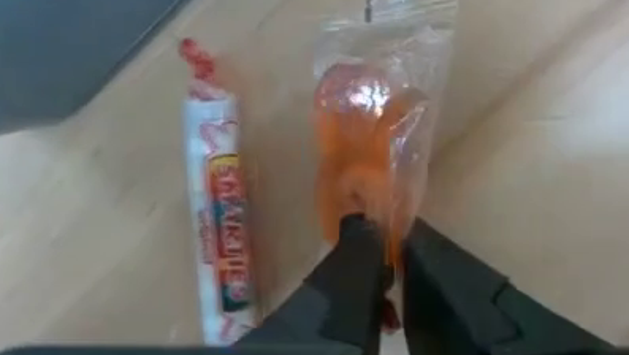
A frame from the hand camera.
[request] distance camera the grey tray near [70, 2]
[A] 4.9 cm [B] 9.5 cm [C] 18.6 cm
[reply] B
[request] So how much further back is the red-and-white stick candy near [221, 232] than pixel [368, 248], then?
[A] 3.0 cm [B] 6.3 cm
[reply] A
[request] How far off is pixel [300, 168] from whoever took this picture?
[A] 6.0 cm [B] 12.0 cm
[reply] B
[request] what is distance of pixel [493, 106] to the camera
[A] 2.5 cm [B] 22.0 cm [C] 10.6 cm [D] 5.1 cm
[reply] C
